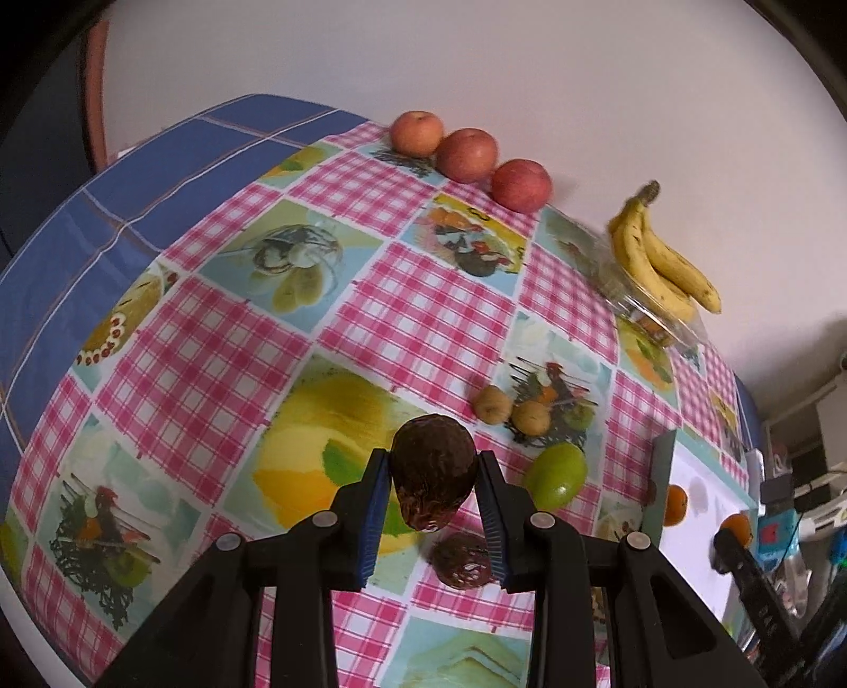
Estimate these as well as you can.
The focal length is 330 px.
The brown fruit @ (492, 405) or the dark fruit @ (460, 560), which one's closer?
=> dark fruit
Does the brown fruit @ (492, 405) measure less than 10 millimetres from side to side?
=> no
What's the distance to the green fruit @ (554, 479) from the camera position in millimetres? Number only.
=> 185
